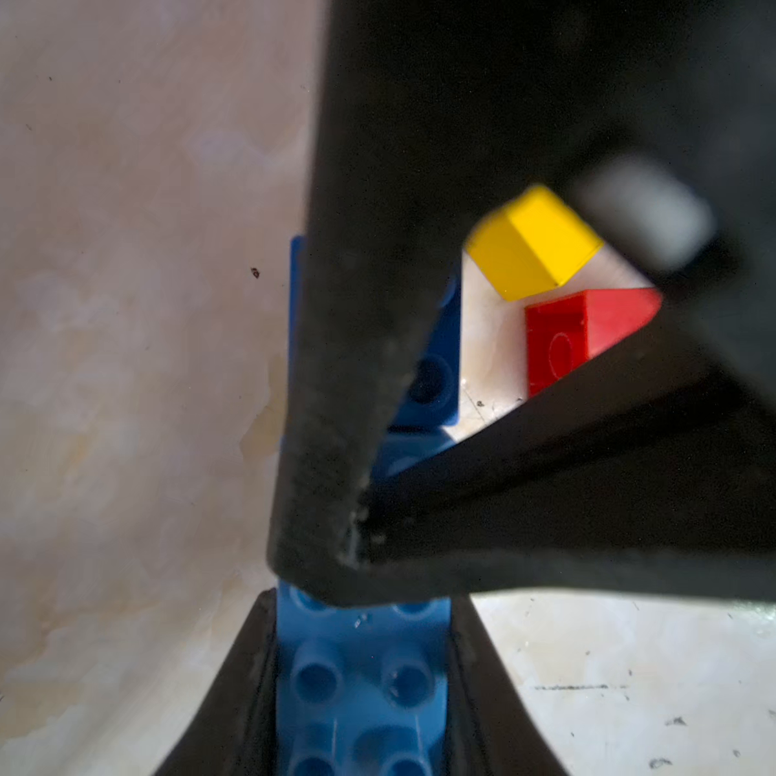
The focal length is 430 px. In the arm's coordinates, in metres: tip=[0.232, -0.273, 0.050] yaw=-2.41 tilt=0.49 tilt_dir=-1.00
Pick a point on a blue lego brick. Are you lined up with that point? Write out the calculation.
Blue lego brick: pixel (360, 678)
Spot straight below the gripper: (351, 617)
Error right in the image ≈ -0.001 m
Error up in the image ≈ -0.001 m
Image right, in the arm's axes = (cos(yaw), sin(yaw)) = (cos(-2.41), sin(-2.41)) = (-0.744, -0.668)
Image up, in the arm's axes = (-sin(yaw), cos(yaw)) = (0.668, -0.744)
Move = error right × image right + error up × image up = -0.001 × (-0.744, -0.668) + (-0.001) × (0.668, -0.744) = (0.000, 0.001) m
New position = tip + move = (0.232, -0.273) + (0.000, 0.001) = (0.232, -0.272) m
Length of the move = √(0.000² + 0.001²) = 0.001 m
Lined up (within 0.02 m)? 0.001 < 0.02, so yes
